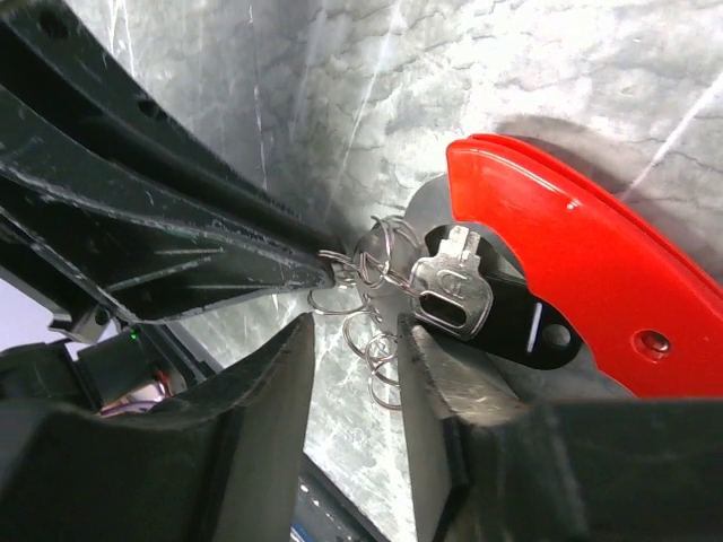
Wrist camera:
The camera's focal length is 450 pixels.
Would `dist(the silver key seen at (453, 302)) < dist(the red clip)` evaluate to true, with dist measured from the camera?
no

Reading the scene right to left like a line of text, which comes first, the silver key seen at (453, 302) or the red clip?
the red clip

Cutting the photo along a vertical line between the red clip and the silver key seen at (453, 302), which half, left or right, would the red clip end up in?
right

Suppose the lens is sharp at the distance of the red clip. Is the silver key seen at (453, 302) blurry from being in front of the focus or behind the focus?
behind the focus

